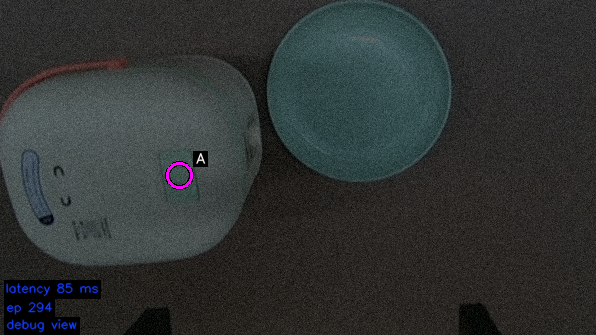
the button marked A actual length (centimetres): 4.5
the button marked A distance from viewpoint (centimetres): 37.9
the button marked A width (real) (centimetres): 2.5
